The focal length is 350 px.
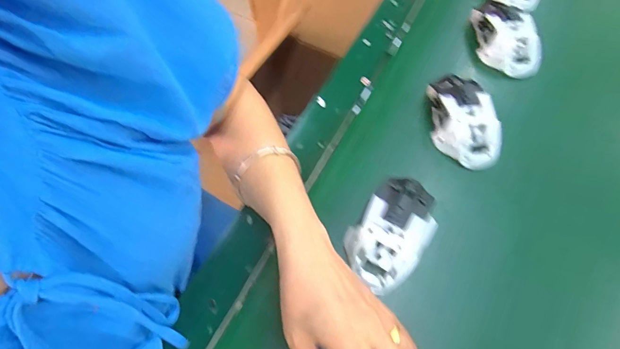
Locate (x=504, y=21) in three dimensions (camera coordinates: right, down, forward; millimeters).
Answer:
(235, -185, 426)

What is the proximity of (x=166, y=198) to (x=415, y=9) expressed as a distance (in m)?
0.422

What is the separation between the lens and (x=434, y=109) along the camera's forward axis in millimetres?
398

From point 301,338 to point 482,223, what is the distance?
1.613 feet

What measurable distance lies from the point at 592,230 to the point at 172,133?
21.93 inches

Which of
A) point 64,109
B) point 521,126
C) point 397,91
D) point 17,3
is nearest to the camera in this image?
point 17,3

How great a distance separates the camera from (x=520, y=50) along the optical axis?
16.68 inches

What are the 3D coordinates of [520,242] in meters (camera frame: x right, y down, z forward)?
(0.342, 0.111, 0.573)

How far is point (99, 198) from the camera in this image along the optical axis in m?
0.201

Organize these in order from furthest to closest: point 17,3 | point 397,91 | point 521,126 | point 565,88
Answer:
point 521,126, point 565,88, point 397,91, point 17,3

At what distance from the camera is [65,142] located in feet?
0.595

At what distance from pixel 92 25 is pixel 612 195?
2.042ft

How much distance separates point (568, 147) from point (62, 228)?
2.447 ft

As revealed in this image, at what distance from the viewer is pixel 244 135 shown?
0.346 metres

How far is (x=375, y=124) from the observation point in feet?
1.339

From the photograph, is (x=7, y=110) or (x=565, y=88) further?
(x=565, y=88)

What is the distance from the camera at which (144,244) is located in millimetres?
231

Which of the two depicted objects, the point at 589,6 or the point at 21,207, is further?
the point at 589,6

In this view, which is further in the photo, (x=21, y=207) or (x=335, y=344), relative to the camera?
(x=335, y=344)

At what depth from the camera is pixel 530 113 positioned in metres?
0.768

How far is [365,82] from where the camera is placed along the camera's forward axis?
1.415ft

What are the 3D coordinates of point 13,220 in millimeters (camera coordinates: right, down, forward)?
(-140, 22, 167)

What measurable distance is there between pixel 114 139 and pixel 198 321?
0.192 m
